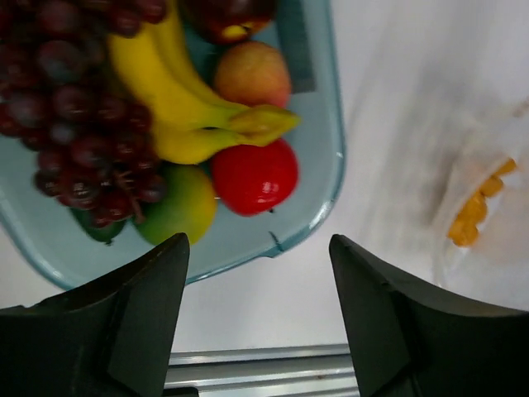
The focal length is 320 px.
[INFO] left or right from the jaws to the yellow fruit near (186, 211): left
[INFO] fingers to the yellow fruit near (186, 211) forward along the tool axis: 8 cm
